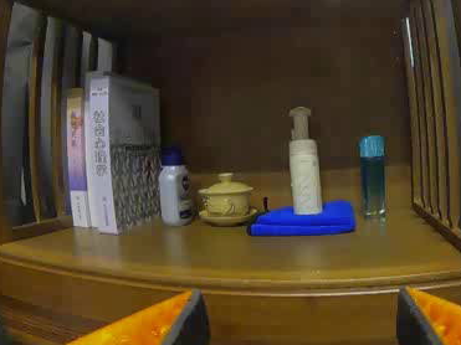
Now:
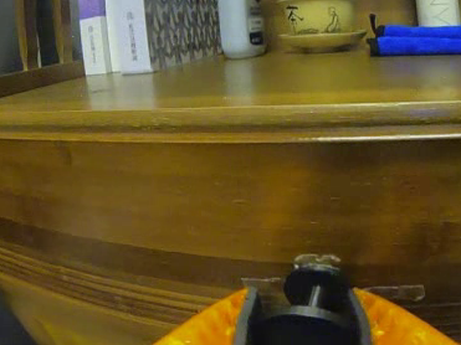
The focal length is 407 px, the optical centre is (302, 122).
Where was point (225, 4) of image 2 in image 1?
[164, 192]
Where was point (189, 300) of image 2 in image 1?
out of view
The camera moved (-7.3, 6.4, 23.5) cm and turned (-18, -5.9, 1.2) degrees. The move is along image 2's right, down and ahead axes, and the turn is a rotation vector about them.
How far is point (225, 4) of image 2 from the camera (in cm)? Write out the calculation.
Same point in image 1: (164, 192)
Lens distortion: too large to triangulate
Depth by eye: about 36.6 cm
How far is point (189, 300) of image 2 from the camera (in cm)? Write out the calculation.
Same point in image 1: out of view, so can't triangulate
Depth by eye: about 16.6 cm
